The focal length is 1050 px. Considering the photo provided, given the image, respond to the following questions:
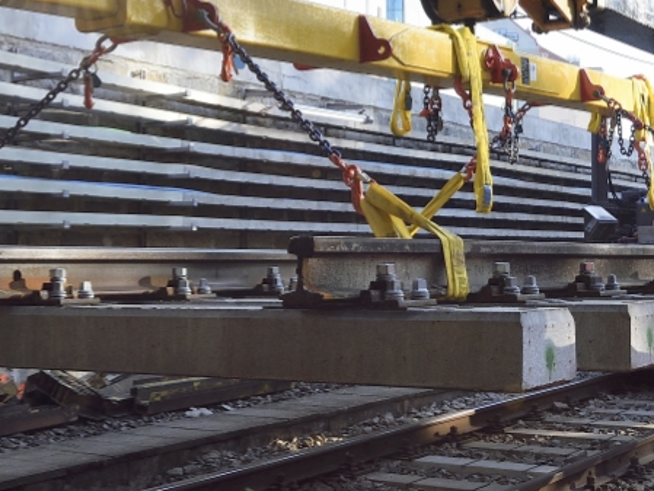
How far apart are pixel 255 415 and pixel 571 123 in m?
16.6

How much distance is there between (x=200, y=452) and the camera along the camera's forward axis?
7.21 m

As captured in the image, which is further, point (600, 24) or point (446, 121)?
point (446, 121)

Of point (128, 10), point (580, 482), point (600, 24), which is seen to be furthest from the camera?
point (600, 24)

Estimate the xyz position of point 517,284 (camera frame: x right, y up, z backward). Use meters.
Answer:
(0.77, -0.16, -4.18)

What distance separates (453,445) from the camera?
7.41 metres

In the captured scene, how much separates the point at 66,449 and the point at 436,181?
9.83 metres

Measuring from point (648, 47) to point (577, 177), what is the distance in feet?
42.2

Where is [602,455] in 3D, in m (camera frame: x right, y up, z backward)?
(1.68, -1.27, -6.38)

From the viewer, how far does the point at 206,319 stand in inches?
155

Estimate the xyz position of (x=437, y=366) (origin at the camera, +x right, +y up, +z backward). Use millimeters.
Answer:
(354, -381, -3336)

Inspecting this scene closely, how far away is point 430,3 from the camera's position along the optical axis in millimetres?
5675

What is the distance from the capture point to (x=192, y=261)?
6171mm

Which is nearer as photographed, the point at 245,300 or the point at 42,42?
the point at 245,300

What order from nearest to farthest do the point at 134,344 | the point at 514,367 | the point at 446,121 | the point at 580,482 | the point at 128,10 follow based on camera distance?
the point at 514,367 → the point at 134,344 → the point at 128,10 → the point at 580,482 → the point at 446,121

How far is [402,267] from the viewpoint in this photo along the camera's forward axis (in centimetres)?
414

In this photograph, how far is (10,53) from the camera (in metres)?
10.2

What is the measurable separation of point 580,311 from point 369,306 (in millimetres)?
833

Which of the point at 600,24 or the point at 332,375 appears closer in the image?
the point at 332,375

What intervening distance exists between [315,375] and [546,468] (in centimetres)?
344

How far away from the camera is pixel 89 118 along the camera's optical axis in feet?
36.9

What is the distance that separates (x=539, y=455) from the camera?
704 cm

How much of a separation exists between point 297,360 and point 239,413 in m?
4.92
